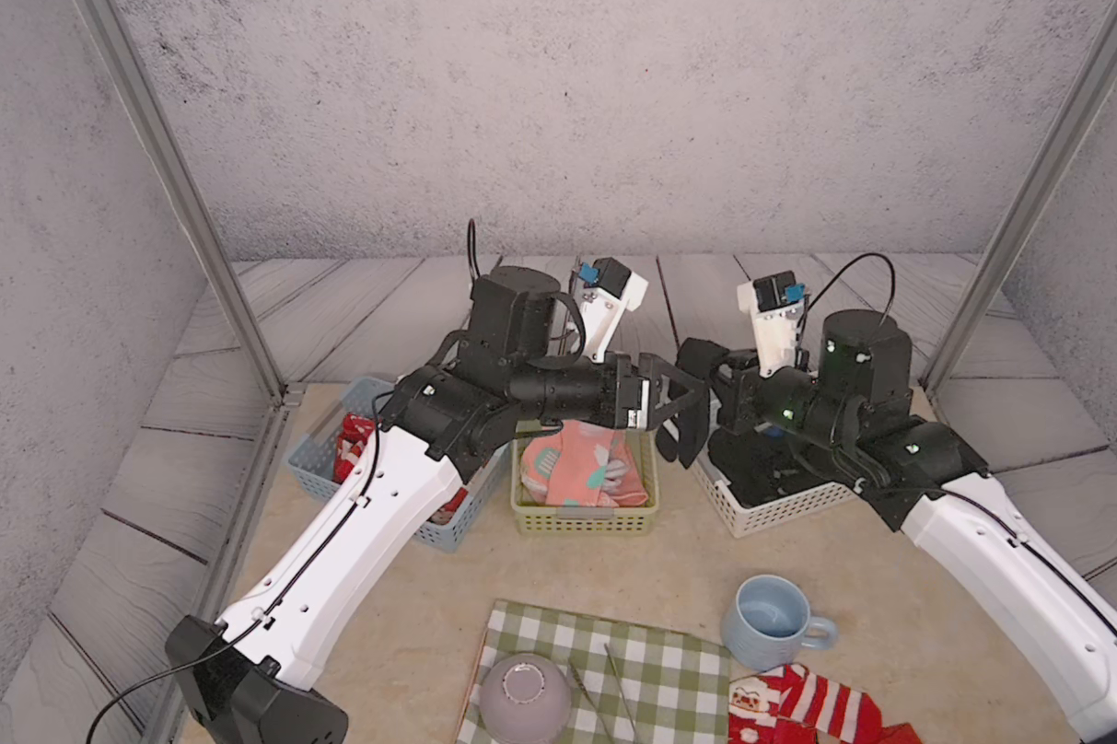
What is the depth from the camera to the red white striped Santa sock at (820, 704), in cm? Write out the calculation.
Opposite edges: (761, 674), (880, 734)
Real span ≈ 15.5 cm
Span in the image = √((880 − 761)² + (734 − 674)²) = 133 px
Focal length ≈ 700 px
Depth = focal length × real span / span in the image = 700 × 15.5 / 133 = 81.6 cm
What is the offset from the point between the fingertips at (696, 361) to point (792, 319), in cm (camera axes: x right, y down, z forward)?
6.7, -2.6, -11.1
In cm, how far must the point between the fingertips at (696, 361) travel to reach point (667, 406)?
15.3
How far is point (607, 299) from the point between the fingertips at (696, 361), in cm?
17.5
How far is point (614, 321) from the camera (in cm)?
60.9
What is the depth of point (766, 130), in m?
0.935
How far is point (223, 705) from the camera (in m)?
0.476
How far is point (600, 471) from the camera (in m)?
1.010
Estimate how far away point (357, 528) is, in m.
0.468
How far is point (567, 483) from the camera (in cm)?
102.8
